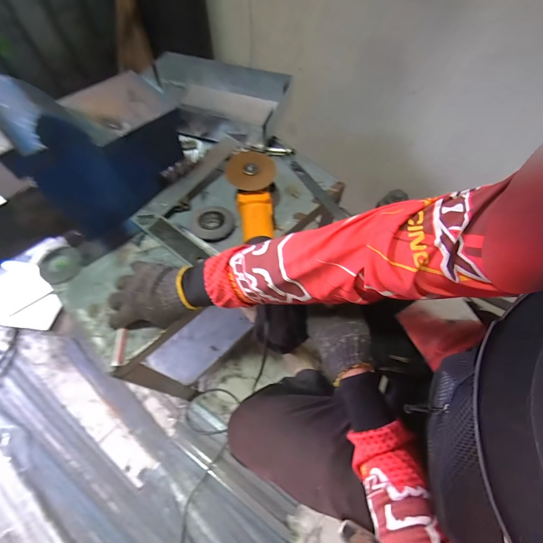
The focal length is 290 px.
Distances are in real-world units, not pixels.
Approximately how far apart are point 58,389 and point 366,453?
1.020 metres

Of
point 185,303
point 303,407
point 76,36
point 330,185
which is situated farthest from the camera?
point 76,36

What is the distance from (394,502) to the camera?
0.307 meters

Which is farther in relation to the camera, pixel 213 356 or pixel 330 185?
pixel 213 356

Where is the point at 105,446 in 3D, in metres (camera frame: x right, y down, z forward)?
(-0.504, 0.531, 0.865)

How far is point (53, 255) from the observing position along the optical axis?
54.5 centimetres

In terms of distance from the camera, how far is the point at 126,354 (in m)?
0.477

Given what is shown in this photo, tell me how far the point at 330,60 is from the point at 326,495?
939mm

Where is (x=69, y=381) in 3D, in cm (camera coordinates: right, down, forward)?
(-66.9, 36.4, 94.9)

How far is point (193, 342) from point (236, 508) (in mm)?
479

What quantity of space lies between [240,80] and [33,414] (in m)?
1.182

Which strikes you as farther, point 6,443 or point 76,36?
point 76,36

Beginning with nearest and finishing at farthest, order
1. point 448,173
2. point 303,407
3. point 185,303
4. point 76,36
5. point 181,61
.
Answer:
point 185,303
point 303,407
point 181,61
point 448,173
point 76,36

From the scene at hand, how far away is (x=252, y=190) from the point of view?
0.549 metres

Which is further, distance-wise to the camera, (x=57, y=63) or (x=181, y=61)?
(x=57, y=63)

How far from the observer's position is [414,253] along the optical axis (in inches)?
10.58

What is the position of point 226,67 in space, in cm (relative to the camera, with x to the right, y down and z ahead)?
(-12.2, -55.8, 77.9)

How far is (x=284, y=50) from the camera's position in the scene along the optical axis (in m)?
1.112

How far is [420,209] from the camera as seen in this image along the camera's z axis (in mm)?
280

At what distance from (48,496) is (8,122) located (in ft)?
3.184

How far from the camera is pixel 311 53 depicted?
3.421 ft

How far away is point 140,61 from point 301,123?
2.762ft

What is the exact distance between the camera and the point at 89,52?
125.2 centimetres
